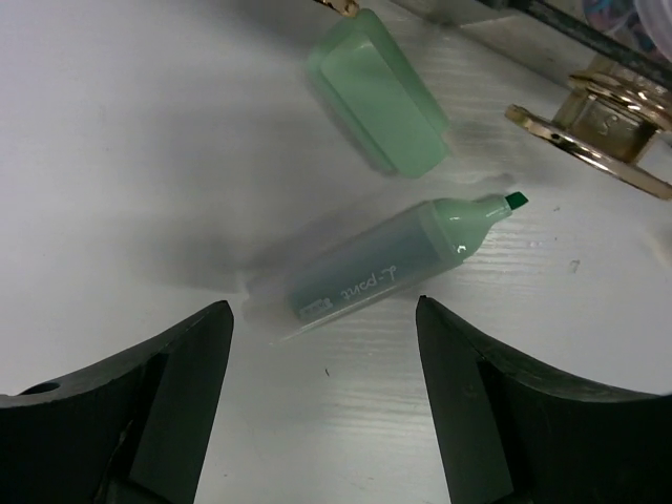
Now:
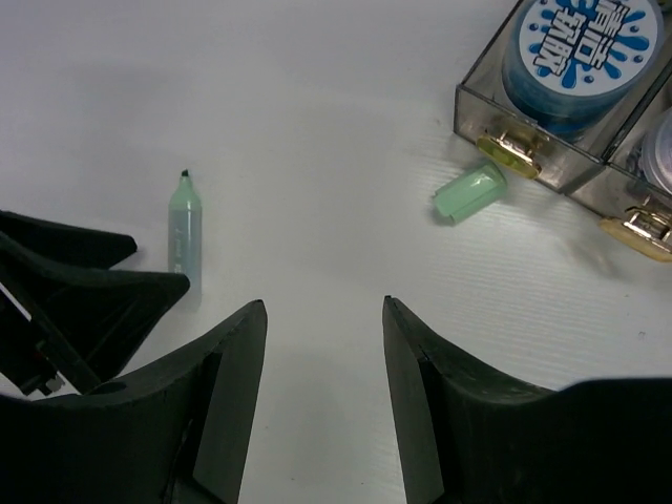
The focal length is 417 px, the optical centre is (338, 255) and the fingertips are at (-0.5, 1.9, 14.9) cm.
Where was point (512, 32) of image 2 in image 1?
out of view
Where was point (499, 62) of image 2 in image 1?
out of view
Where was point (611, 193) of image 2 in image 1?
[538, 48]
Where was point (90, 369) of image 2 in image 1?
out of view
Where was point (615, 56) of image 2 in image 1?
out of view
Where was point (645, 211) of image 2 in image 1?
[607, 91]
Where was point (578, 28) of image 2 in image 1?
out of view
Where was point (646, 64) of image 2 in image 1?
out of view
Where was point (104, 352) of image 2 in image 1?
out of view
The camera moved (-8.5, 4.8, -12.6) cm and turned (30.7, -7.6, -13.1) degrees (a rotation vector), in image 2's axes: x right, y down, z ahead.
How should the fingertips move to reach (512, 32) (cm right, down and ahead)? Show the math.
In image 1: out of view, so can't triangulate
Estimated depth ≈ 20.0 cm
Right of the camera ≈ 8.5 cm
Down from the camera ≈ -10.9 cm
From the fingertips = (right, down, depth) - fingertips = (8.5, -10.9, 20.0) - (-0.5, 1.9, 14.9) = (9.0, -12.8, 5.1) cm
Is that point where the fingertips would close? no
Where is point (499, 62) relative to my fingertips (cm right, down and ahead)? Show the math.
In image 1: out of view, so can't triangulate
Estimated depth ≈ 23.0 cm
Right of the camera ≈ 9.0 cm
Down from the camera ≈ -10.8 cm
From the fingertips = (right, down, depth) - fingertips = (9.0, -10.8, 23.0) - (-0.5, 1.9, 14.9) = (9.5, -12.7, 8.1) cm
Is that point where the fingertips would close? no
